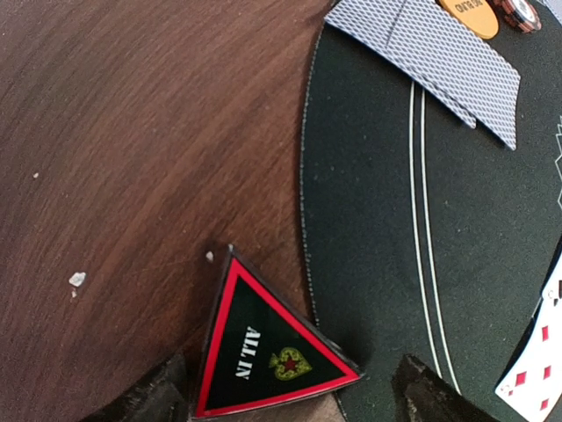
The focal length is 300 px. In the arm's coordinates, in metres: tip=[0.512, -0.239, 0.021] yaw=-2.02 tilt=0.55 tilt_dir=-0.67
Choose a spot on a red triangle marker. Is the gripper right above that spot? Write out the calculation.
Red triangle marker: at (270, 358)
Spot straight below the gripper: (292, 373)
Error right in the picture ≈ -0.008 m
Error up in the picture ≈ 0.007 m
Picture right, in the arm's axes = (cos(yaw), sin(yaw)) = (cos(-2.02), sin(-2.02)) = (-0.434, -0.901)
Picture up, in the arm's axes = (-sin(yaw), cos(yaw)) = (0.901, -0.434)
Move = error right × picture right + error up × picture up = -0.008 × (-0.434, -0.901) + 0.007 × (0.901, -0.434) = (0.010, 0.004) m
Goal = tip + move = (0.512, -0.239) + (0.010, 0.004) = (0.522, -0.235) m
Length of the move = √(0.010² + 0.004²) = 0.011 m
Lined up (within 0.02 m)? 0.011 < 0.02, so yes
